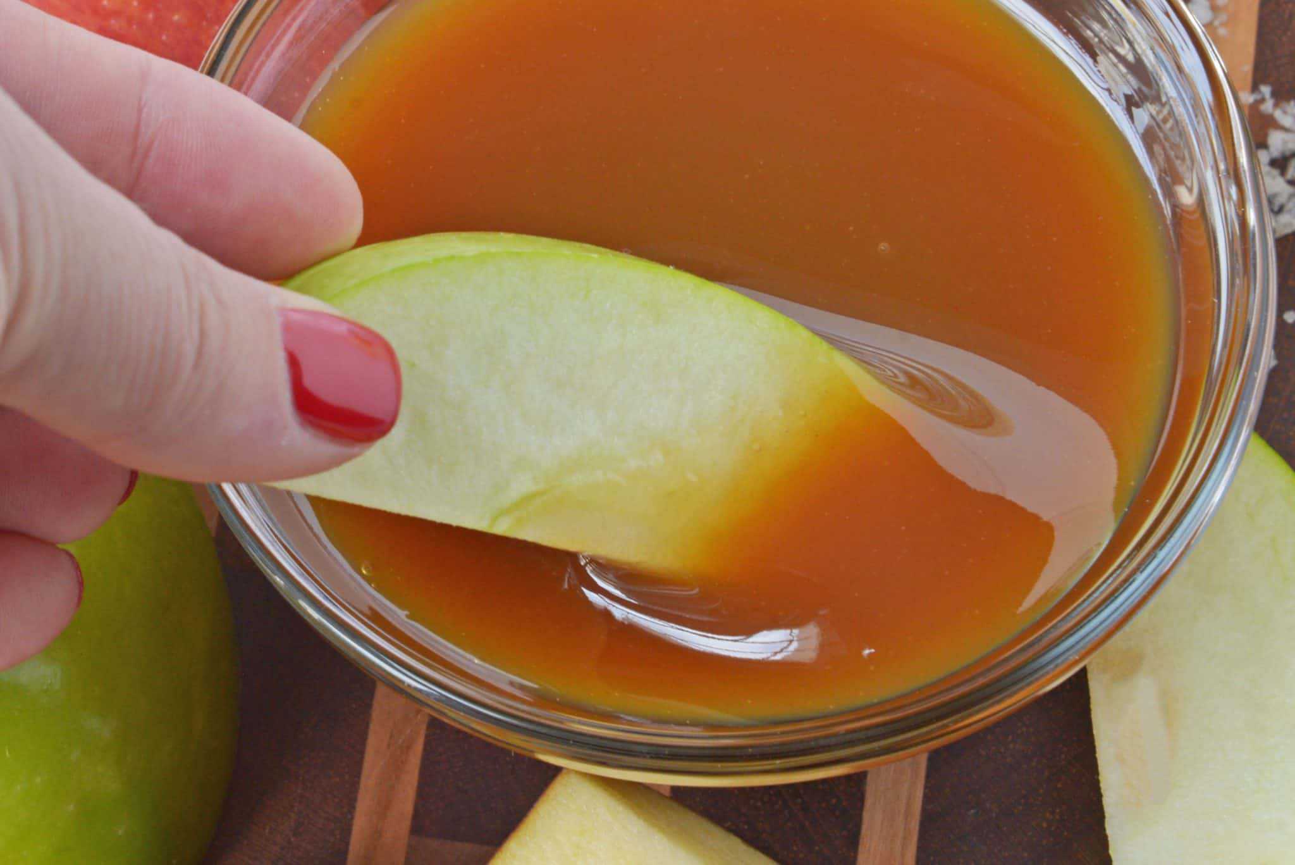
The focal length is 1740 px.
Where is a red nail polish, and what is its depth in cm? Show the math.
Pixel: (341, 375)
Opposite edges: (290, 309), (385, 433)
Apparent span = sqrt((385 - 290)^2 + (433 - 309)^2) = 156 px
True span ≈ 1.4 cm
Depth = focal length * true span / apparent span = 1740 * 1.4 / 156 = 15.6 cm
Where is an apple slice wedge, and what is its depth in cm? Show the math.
Pixel: (582, 395)
Opposite edges: (291, 285), (856, 415)
Apparent span = sqrt((856 - 291)^2 + (415 - 285)^2) = 580 px
True span ≈ 5.7 cm
Depth = focal length * true span / apparent span = 1740 * 5.7 / 580 = 17.1 cm
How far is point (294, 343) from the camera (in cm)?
15.1
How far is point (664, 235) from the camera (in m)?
0.18
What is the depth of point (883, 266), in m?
0.18
